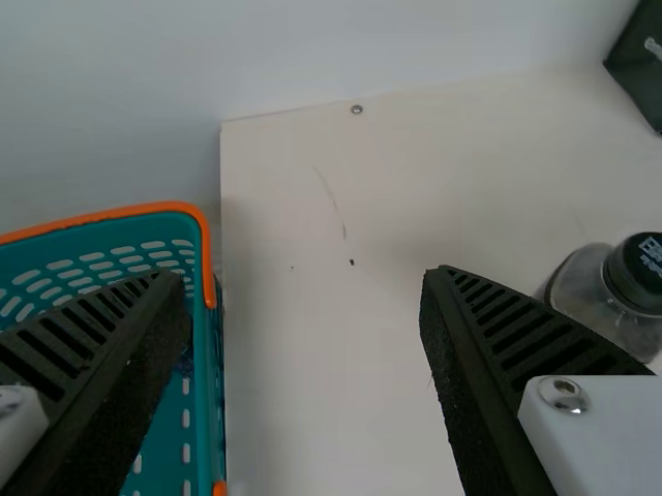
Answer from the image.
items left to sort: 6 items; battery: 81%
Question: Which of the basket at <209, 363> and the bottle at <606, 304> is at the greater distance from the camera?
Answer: the basket

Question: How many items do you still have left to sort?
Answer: 6 items

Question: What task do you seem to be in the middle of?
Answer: Possibly putting items into a basket

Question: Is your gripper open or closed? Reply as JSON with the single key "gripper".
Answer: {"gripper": "open"}

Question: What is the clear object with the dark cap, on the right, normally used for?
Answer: Holding liquids

